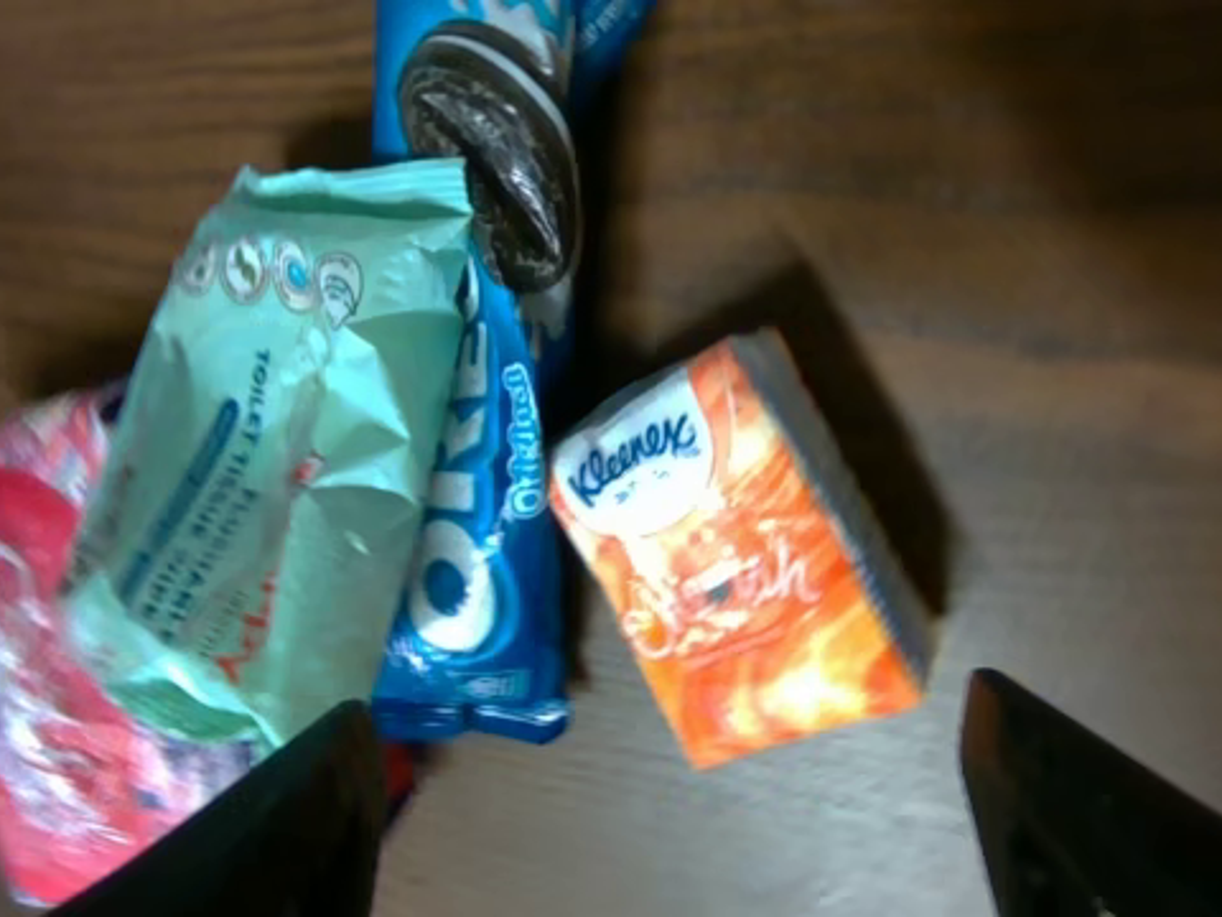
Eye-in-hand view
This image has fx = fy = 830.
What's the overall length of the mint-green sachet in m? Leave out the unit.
0.109
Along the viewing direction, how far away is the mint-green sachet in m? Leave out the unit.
0.156
